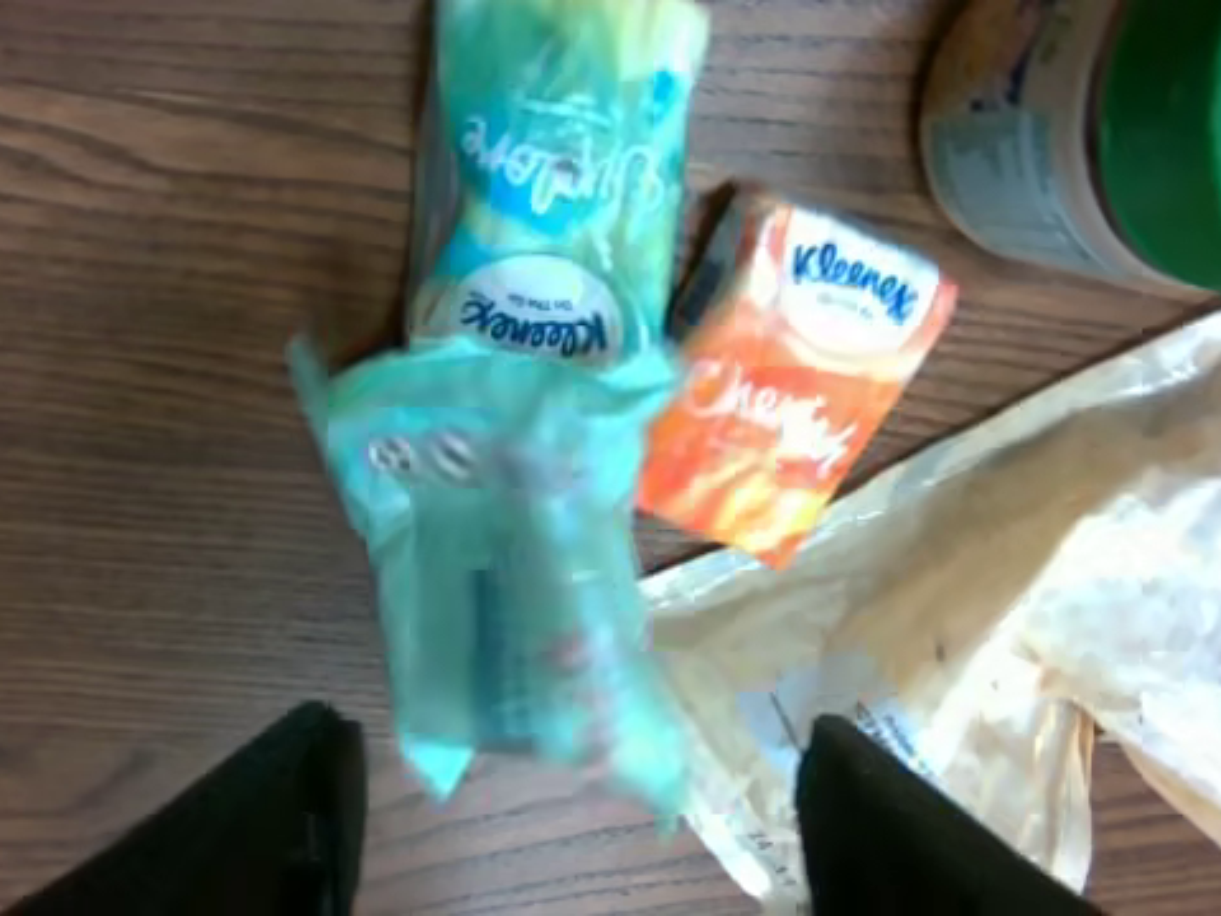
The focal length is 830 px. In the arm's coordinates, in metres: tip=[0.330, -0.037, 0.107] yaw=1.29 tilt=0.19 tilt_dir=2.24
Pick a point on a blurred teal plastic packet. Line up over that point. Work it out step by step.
Blurred teal plastic packet: at (497, 573)
Going straight down, the gripper lands at: (536, 551)
Offset right in the image ≈ -0.007 m
Offset up in the image ≈ -0.005 m
Image right, in the arm's axes = (cos(yaw), sin(yaw)) = (cos(1.29), sin(1.29)) = (0.277, 0.961)
Image up, in the arm's axes = (-sin(yaw), cos(yaw)) = (-0.961, 0.277)
Move = offset right × image right + offset up × image up = -0.007 × (0.277, 0.961) + (-0.005) × (-0.961, 0.277) = (0.003, -0.008) m
Target = tip + move = (0.330, -0.037) + (0.003, -0.008) = (0.333, -0.045) m
Distance to move = √(0.003² + (-0.008)²) = 0.009 m
Lined up to begin with (within 0.02 m)? 0.009 < 0.02, so yes
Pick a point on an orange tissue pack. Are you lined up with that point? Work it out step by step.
Orange tissue pack: at (792, 382)
Going straight down, the gripper lands at: (536, 551)
Offset right in the image ≈ 0.056 m
Offset up in the image ≈ 0.026 m
Image right, in the arm's axes = (cos(yaw), sin(yaw)) = (cos(1.29), sin(1.29)) = (0.277, 0.961)
Image up, in the arm's axes = (-sin(yaw), cos(yaw)) = (-0.961, 0.277)
Move = offset right × image right + offset up × image up = 0.056 × (0.277, 0.961) + 0.026 × (-0.961, 0.277) = (-0.009, 0.061) m
Target = tip + move = (0.330, -0.037) + (-0.009, 0.061) = (0.321, 0.024) m
Distance to move = √((-0.009)² + 0.061²) = 0.062 m
Lined up (within 0.02 m)? 0.062 ≥ 0.02, so no
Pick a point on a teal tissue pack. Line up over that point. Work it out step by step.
Teal tissue pack: at (550, 176)
Going straight down, the gripper lands at: (536, 551)
Offset right in the image ≈ 0.005 m
Offset up in the image ≈ 0.066 m
Image right, in the arm's axes = (cos(yaw), sin(yaw)) = (cos(1.29), sin(1.29)) = (0.277, 0.961)
Image up, in the arm's axes = (-sin(yaw), cos(yaw)) = (-0.961, 0.277)
Move = offset right × image right + offset up × image up = 0.005 × (0.277, 0.961) + 0.066 × (-0.961, 0.277) = (-0.062, 0.023) m
Target = tip + move = (0.330, -0.037) + (-0.062, 0.023) = (0.268, -0.014) m
Distance to move = √((-0.062)² + 0.023²) = 0.066 m
Lined up to begin with (within 0.02 m)? 0.066 ≥ 0.02, so no
